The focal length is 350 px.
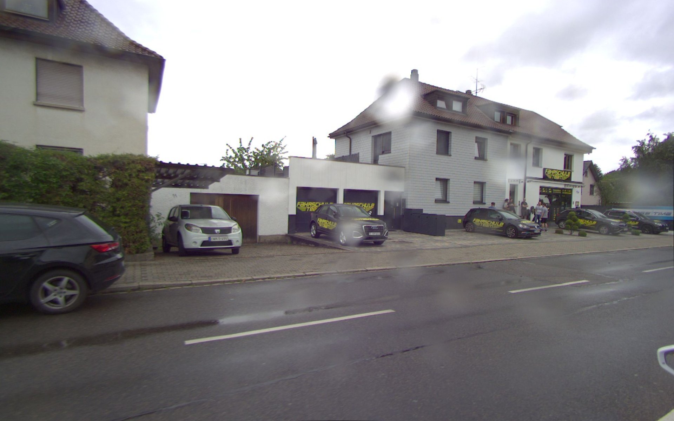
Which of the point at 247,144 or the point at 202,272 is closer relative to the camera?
the point at 202,272

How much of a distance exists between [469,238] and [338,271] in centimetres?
955

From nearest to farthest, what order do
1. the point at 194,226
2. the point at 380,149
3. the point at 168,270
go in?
1. the point at 168,270
2. the point at 194,226
3. the point at 380,149

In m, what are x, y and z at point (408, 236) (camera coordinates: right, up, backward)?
(3.11, -1.03, -15.69)

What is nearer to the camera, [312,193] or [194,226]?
[194,226]

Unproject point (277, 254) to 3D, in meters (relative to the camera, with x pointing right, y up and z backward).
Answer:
(-1.73, -1.12, -9.59)

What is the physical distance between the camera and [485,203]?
2366 centimetres

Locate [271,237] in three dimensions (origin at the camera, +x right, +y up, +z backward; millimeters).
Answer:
(-3235, -1129, -16438)

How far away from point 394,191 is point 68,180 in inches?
619

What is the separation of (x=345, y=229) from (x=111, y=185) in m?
7.44

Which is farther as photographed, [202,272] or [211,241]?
[211,241]

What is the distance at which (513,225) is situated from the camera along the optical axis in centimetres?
1799

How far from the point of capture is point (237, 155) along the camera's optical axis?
30.9 meters

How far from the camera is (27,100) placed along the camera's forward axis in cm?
1157

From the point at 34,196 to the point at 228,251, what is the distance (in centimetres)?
430

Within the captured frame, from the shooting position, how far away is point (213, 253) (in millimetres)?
9314

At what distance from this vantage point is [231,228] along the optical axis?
381 inches

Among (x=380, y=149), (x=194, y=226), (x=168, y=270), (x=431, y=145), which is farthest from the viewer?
(x=380, y=149)

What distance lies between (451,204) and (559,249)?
8370mm

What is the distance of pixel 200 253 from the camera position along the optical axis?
29.9ft

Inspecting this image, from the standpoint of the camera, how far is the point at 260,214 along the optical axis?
52.8 ft

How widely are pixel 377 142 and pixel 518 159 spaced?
35.9 feet

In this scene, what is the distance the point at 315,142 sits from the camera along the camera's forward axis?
19.7m
